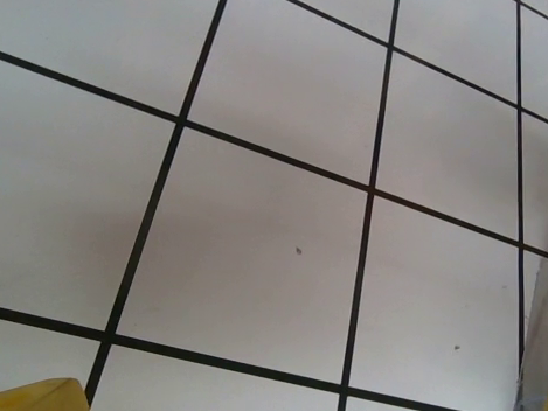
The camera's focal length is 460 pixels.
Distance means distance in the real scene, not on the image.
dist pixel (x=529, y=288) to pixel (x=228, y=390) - 18 cm
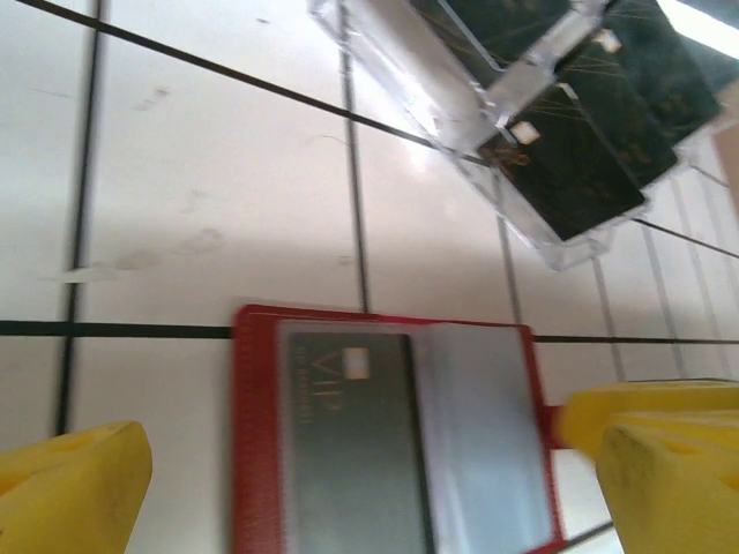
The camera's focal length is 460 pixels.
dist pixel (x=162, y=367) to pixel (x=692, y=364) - 40 cm
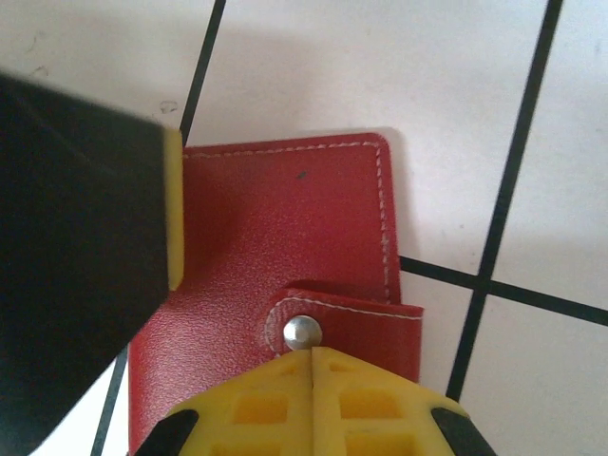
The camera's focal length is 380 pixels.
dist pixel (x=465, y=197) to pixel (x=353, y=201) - 3 cm
